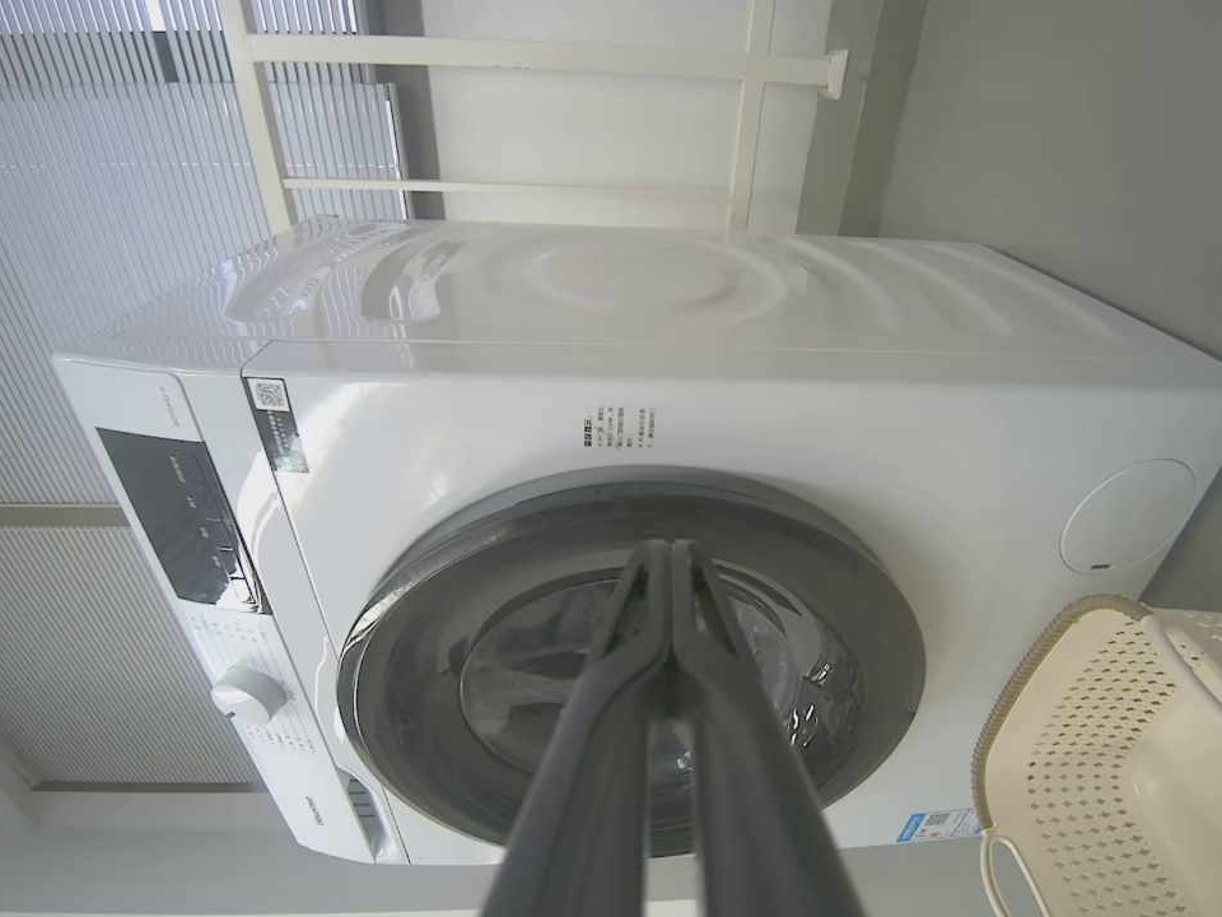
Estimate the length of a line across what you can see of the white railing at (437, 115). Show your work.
Physical size ≈ 87.6 cm
Edges: (243, 115), (760, 115)
Size in the image = 760 - 243 = 517 px
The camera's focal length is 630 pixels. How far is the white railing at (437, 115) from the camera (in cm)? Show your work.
Distance = focal length × physical size / size in the image = 630 × 87.6 / 517 = 106.7 cm
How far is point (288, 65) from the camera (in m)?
1.09
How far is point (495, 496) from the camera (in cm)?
42.9
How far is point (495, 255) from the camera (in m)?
0.61
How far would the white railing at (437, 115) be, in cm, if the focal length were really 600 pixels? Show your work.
Distance = focal length × physical size / size in the image = 600 × 87.6 / 517 = 101.7 cm
